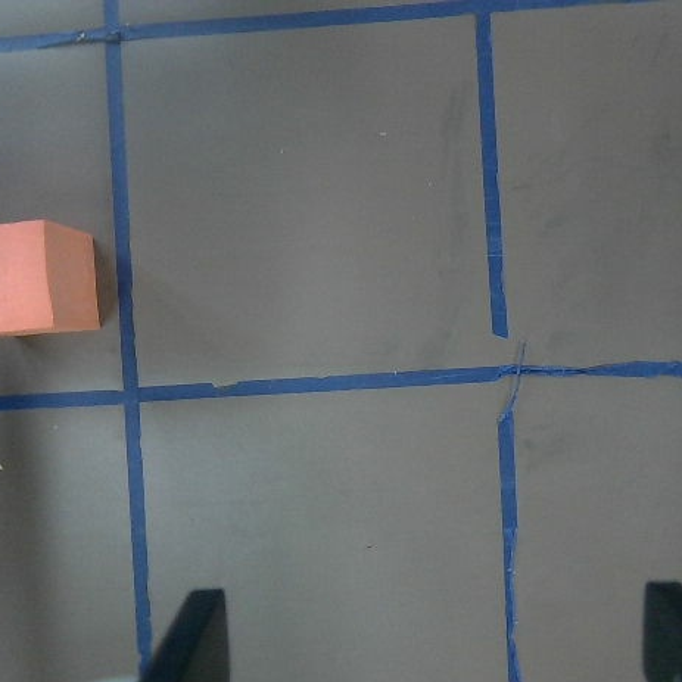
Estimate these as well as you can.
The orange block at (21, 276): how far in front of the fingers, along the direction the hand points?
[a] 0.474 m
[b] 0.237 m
[b] 0.237 m
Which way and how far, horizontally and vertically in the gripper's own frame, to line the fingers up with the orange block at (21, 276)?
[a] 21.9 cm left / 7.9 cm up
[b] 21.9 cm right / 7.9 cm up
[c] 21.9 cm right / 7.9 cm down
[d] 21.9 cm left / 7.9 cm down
[a] 21.9 cm left / 7.9 cm up
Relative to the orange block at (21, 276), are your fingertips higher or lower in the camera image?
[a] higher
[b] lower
[b] lower
